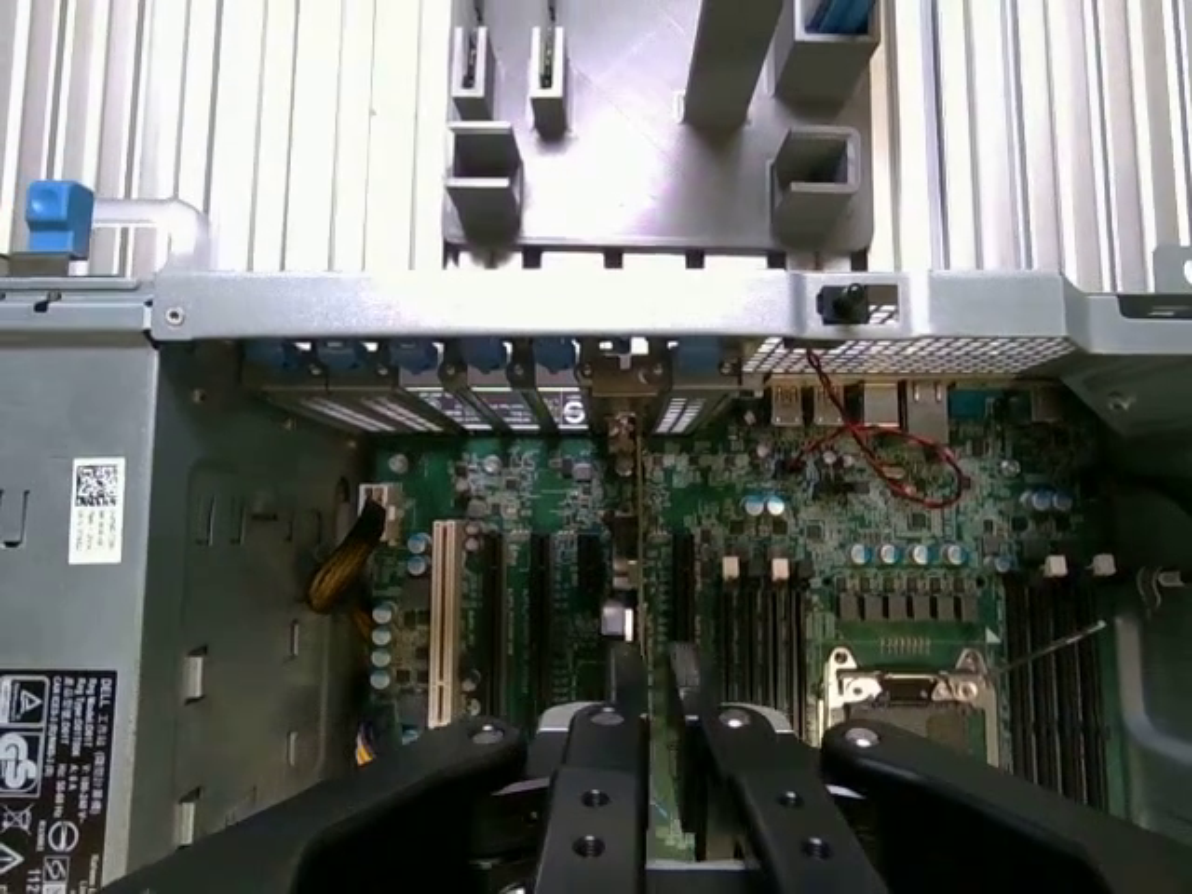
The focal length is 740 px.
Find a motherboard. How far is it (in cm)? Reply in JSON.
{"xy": [846, 591], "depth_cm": 31.5}
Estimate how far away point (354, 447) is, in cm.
32.0
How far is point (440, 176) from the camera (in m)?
0.360
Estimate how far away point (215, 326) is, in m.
0.178
